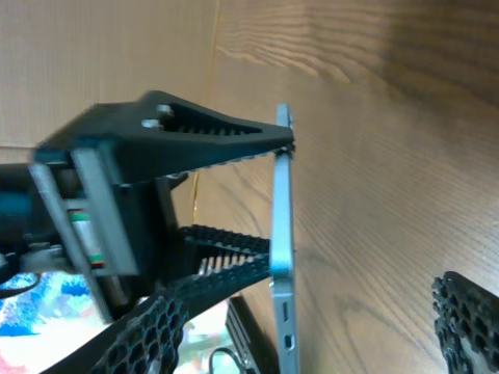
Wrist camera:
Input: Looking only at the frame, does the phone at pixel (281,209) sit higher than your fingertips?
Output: yes
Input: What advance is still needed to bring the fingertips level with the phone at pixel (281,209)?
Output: roughly 0.038 m
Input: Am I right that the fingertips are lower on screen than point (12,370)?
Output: no
